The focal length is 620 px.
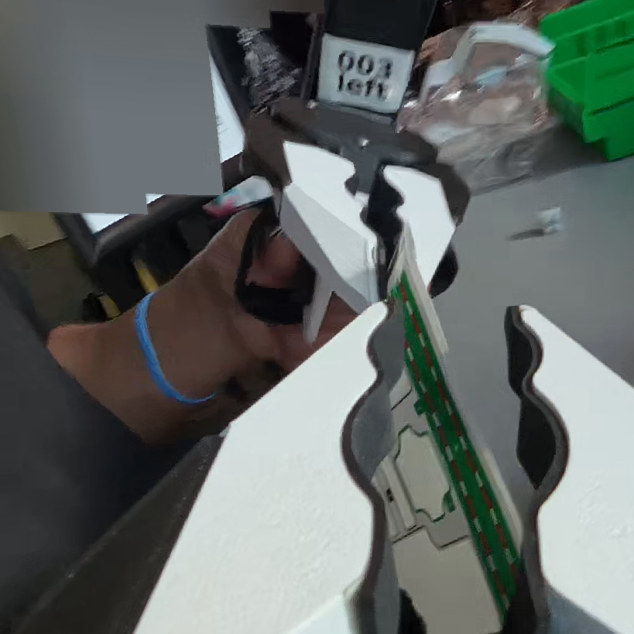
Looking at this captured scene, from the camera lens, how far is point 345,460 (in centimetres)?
8.9

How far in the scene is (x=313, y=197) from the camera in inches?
8.32

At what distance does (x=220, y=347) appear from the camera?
0.367 meters

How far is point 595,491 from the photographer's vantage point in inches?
2.98

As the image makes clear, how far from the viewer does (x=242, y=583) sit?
0.073 metres

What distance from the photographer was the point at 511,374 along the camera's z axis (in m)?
0.125

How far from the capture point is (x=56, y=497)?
0.950 feet
